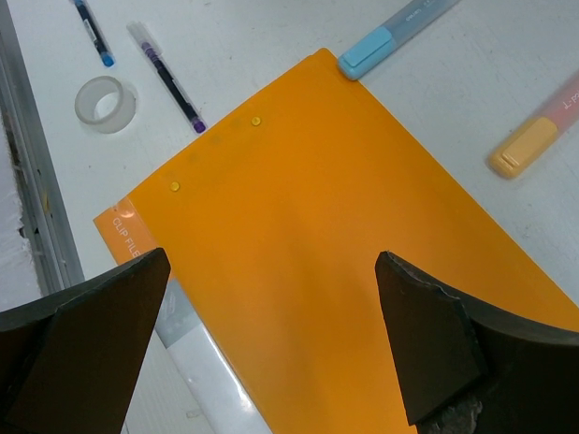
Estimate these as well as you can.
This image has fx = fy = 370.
The image puts the spot at (139, 345) at a depth of 12 centimetres.
From the viewpoint of this photo, the spot at (392, 293) is 13 centimetres away.
Comparing how far the spot at (254, 36) and the spot at (524, 238) are from the camera, the farther is the spot at (254, 36).
The spot at (228, 140) has a depth from the camera of 31 centimetres.
Seen from the camera, the spot at (201, 96) lies at a depth of 33 centimetres.
The spot at (475, 346) lies at roughly 7 centimetres from the camera.
